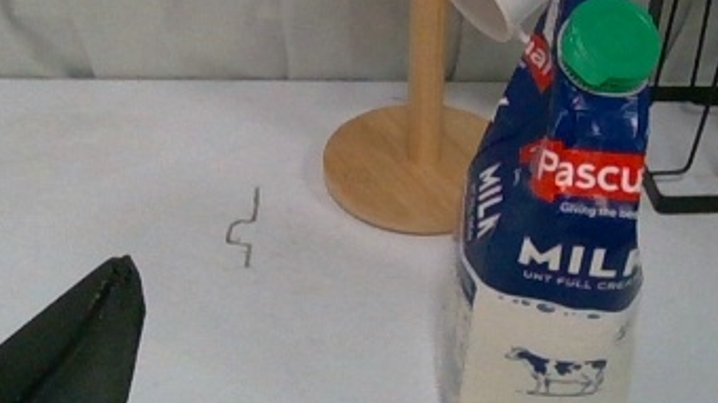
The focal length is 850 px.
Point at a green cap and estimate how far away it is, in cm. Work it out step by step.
Position in the image: (609, 39)
Edge pixels: (566, 23), (653, 66)
Apparent size = sqrt((653 - 566)**2 + (66 - 23)**2) = 97 px
Physical size ~ 3.0 cm
Depth = focal length * physical size / apparent size = 850 * 3.0 / 97 = 26.3 cm
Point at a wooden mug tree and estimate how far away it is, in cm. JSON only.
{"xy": [398, 161], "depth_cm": 52.6}
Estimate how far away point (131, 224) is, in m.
0.495
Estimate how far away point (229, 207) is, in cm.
50.9
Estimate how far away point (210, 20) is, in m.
0.589
